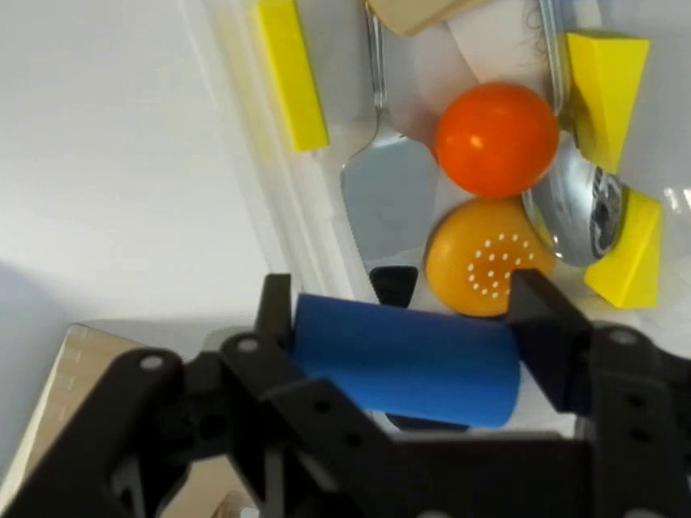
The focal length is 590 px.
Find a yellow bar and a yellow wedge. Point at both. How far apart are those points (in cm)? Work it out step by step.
Yellow bar: pixel (292, 71), depth ≈ 25.5 cm
Yellow wedge: pixel (607, 89), depth ≈ 26.3 cm
Gap across the image ≈ 13.9 cm
Depth gap = 26.3 - 25.5 = 0.8 cm
Total distance = √(gap across the image² + depth gap²) = √(13.9² + 0.8²) = 13.9 cm
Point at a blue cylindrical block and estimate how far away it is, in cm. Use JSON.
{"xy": [405, 359], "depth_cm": 15.0}
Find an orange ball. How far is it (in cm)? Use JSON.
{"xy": [497, 140], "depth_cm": 26.6}
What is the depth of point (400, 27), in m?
0.256
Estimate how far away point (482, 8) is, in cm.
26.7
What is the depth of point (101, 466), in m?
0.088
